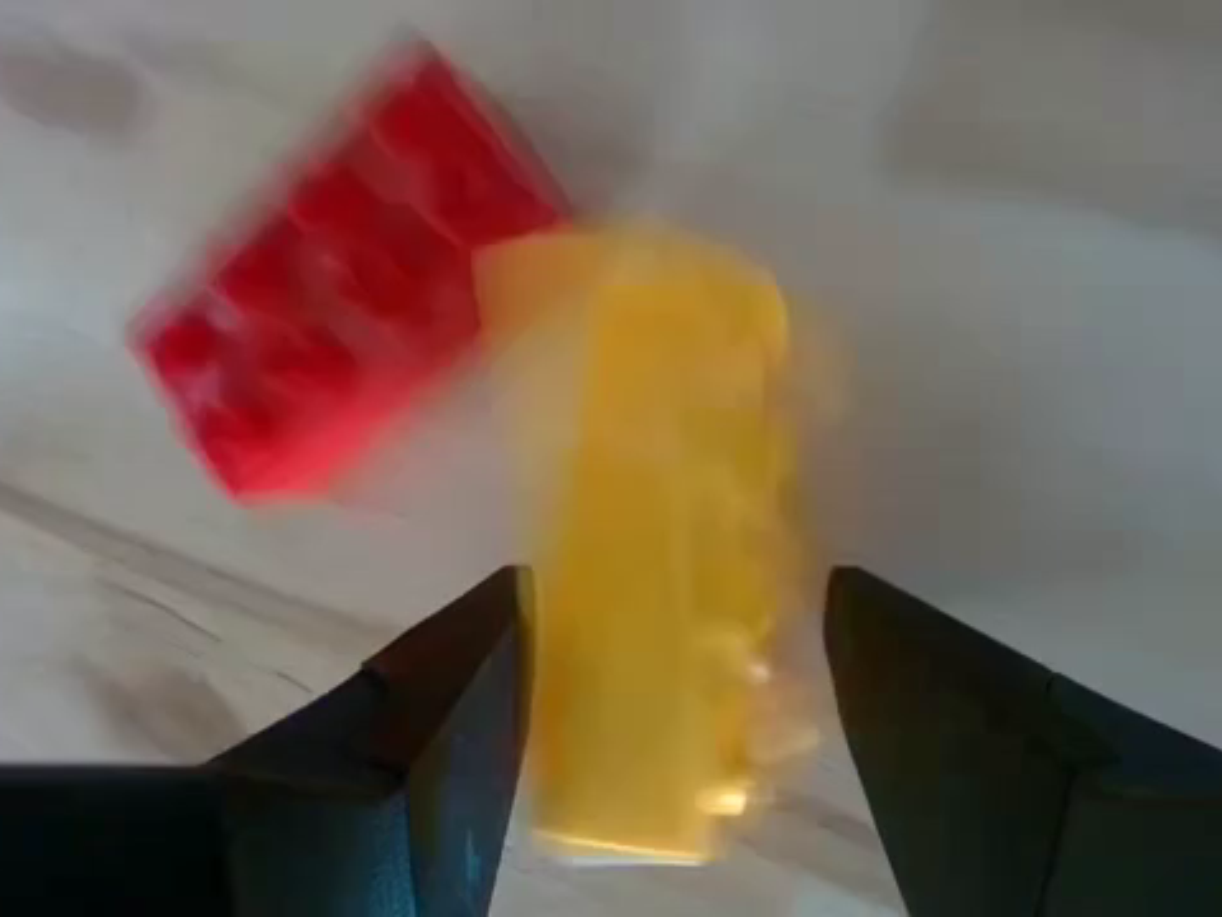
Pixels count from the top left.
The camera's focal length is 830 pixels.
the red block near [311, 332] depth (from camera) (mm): 113
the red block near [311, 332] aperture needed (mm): 32
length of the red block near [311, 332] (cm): 6.3
